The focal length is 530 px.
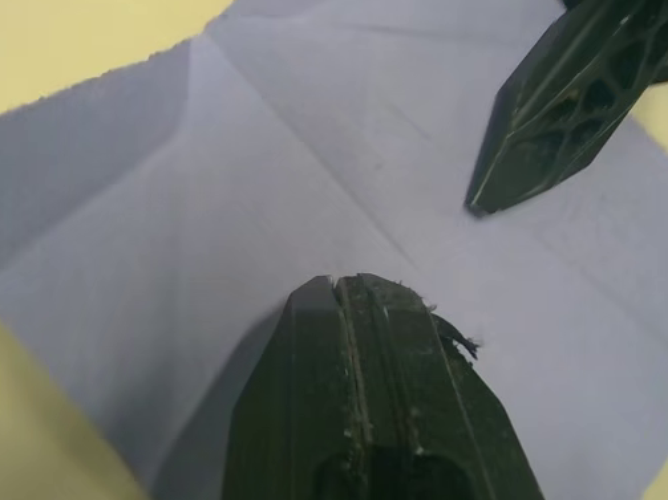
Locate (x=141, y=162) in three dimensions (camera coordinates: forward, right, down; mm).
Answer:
(100, -38, -17)

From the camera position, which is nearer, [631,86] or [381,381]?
[381,381]

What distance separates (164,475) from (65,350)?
2.6 centimetres

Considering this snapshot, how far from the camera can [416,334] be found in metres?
0.070

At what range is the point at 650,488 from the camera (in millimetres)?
113

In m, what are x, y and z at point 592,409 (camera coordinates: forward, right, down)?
(0.113, 0.055, 0.034)

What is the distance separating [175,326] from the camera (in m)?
0.091

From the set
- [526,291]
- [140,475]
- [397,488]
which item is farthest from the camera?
[526,291]

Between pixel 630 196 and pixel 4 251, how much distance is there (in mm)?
142

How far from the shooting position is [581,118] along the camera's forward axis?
0.397 feet

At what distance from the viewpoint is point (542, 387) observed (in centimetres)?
10.9

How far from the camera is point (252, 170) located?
111 mm

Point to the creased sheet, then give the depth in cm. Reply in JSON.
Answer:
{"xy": [211, 195], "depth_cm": 10.5}

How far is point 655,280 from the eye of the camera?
13.3 cm

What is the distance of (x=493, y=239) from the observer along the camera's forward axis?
0.121m

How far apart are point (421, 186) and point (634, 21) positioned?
57 mm

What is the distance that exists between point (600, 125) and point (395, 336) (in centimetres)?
8.7

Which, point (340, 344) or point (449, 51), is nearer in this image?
point (340, 344)
